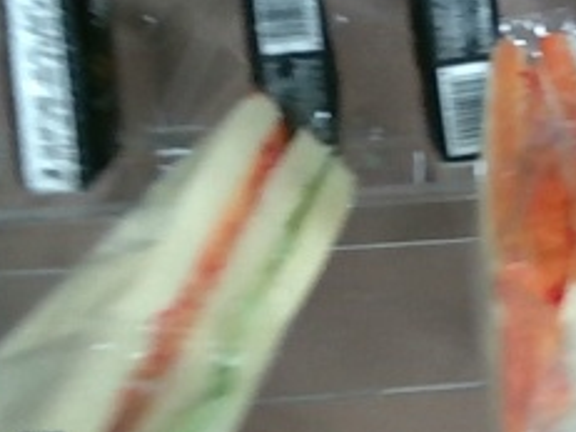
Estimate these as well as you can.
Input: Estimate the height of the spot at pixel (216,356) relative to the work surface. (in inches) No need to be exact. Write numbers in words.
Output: eight inches
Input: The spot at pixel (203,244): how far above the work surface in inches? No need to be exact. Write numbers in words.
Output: eight inches
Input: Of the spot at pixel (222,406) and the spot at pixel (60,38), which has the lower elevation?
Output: the spot at pixel (60,38)
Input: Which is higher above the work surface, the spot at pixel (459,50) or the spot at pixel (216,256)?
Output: the spot at pixel (216,256)
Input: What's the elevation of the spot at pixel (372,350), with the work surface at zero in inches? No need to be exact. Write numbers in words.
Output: zero inches
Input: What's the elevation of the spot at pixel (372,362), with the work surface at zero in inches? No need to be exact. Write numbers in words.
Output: zero inches
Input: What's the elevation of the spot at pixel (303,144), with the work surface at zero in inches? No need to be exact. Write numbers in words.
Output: six inches
